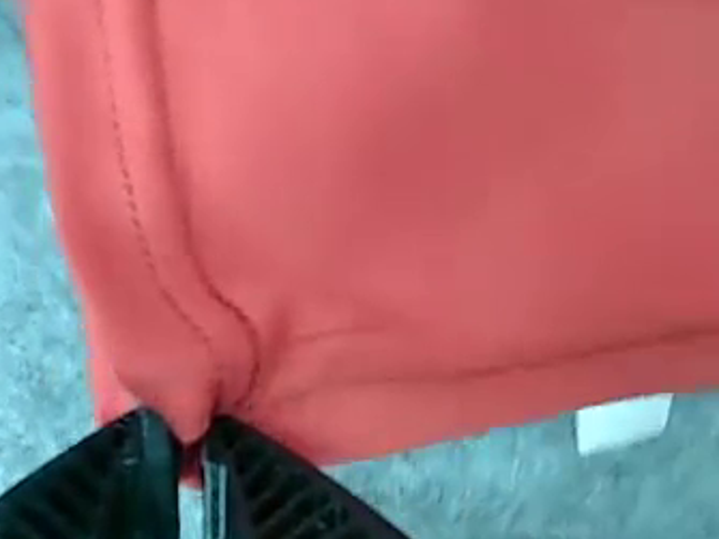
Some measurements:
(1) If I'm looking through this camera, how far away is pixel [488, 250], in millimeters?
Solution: Approximately 145 millimeters.
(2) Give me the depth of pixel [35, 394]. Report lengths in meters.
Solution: Approximately 0.155 meters.
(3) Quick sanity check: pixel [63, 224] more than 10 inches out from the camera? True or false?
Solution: False.
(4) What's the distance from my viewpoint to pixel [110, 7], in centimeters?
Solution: Approximately 12.8 centimeters.
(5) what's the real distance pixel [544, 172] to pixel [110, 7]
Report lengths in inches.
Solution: Approximately 2.5 inches.
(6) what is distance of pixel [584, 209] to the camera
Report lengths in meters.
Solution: Approximately 0.145 meters.
